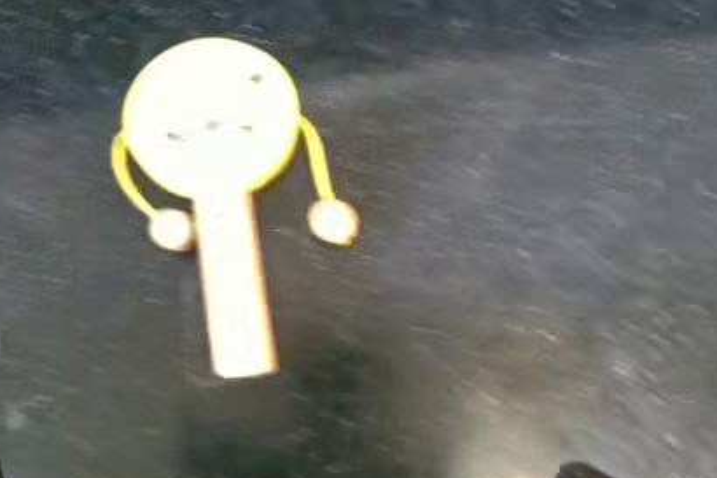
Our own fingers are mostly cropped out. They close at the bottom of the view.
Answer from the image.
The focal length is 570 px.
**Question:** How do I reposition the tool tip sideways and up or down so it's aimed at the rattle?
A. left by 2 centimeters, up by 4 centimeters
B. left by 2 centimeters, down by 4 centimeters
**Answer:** A

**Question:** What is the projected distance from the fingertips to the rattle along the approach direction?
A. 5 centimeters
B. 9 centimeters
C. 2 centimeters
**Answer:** B

